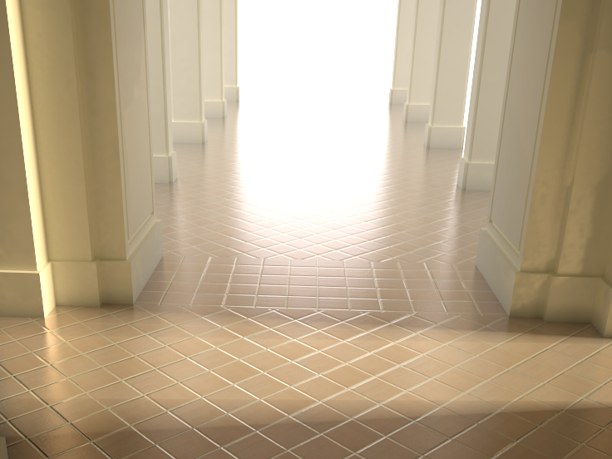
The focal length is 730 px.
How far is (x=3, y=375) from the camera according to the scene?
532 centimetres

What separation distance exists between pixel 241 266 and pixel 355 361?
2.51 meters

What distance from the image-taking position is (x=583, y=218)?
255 inches

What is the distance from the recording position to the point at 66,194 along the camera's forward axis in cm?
643

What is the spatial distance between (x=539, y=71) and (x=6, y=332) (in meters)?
5.09

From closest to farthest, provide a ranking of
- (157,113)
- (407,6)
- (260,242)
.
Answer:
(260,242), (157,113), (407,6)

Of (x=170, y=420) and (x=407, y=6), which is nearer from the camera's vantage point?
(x=170, y=420)

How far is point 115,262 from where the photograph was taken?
6660mm

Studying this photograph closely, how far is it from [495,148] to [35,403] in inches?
339

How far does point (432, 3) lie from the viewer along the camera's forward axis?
18.5 meters

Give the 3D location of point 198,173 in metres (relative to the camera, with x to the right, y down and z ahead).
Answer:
(-1.84, -0.95, 12.56)

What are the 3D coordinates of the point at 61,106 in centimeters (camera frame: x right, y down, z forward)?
(-207, -104, 623)

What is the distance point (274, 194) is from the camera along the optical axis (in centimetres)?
1117

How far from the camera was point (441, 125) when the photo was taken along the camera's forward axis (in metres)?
15.4

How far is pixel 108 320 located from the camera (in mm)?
6386

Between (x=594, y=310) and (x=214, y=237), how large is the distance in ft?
14.4

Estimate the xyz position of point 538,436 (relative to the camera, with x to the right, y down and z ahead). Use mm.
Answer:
(1534, 1369, 4775)

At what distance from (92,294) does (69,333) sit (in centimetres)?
64

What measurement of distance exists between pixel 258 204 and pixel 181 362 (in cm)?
516

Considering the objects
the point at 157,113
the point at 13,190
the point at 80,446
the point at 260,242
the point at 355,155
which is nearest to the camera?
the point at 80,446

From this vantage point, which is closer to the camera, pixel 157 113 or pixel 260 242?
pixel 260 242

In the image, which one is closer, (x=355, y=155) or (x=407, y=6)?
(x=355, y=155)

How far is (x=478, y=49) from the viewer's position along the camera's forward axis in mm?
11469
